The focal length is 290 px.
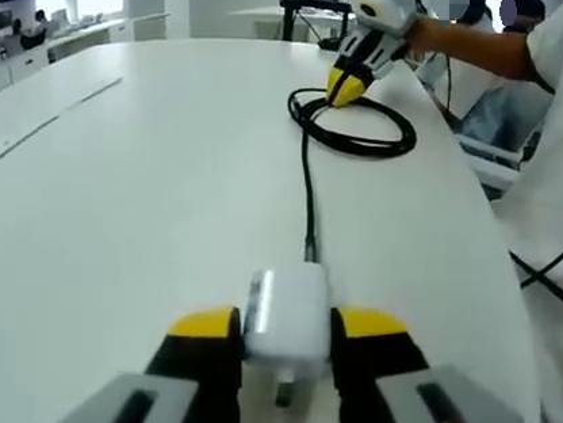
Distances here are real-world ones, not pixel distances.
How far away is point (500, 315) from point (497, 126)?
0.829 m

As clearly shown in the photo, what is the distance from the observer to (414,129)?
12.81 inches

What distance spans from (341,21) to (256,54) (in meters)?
1.335

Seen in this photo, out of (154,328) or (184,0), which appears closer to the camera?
(154,328)

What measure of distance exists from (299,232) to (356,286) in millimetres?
55

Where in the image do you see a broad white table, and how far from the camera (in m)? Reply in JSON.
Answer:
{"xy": [87, 220], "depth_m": 0.186}

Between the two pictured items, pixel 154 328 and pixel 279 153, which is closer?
pixel 154 328

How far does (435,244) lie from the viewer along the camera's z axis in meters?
0.186

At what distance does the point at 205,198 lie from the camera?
21.4 centimetres

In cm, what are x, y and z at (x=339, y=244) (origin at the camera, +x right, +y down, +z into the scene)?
(3.8, 2.2, 18.7)

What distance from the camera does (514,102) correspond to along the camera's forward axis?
601mm

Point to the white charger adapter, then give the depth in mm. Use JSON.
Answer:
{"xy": [288, 313], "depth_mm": 102}

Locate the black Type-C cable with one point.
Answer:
(307, 178)

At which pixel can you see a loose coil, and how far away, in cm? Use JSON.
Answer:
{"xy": [355, 124], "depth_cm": 32.3}

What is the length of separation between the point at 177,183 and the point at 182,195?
18mm

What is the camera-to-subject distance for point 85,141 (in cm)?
27.3

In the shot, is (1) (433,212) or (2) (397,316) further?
(1) (433,212)

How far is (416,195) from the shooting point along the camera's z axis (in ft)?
0.743

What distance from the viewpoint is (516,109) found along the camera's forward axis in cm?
61.1

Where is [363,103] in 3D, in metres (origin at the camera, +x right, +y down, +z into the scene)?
(0.116, -0.149, 0.368)

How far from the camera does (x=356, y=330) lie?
0.093 metres
